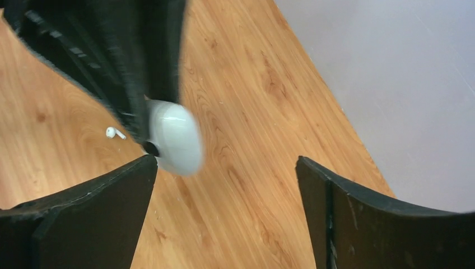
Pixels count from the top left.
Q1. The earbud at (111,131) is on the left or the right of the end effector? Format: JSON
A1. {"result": "left"}

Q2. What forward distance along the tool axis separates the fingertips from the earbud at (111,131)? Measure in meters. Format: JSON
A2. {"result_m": 0.172}

